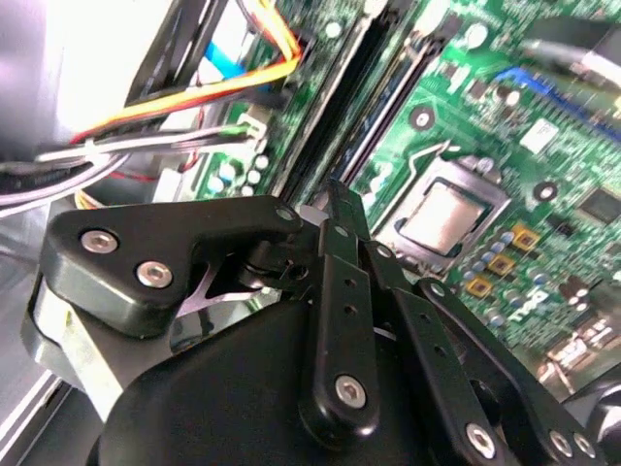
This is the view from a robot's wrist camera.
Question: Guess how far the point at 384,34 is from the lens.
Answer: Roughly 0.156 meters

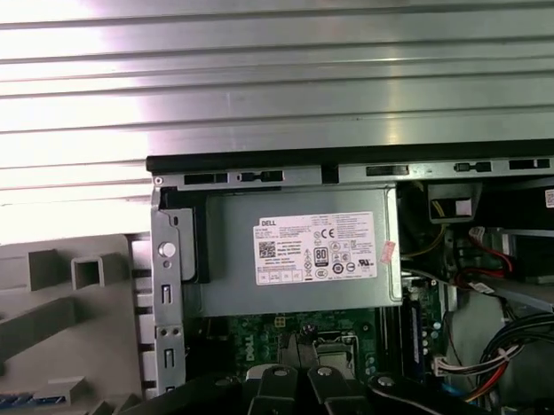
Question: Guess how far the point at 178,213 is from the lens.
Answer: Roughly 0.210 meters

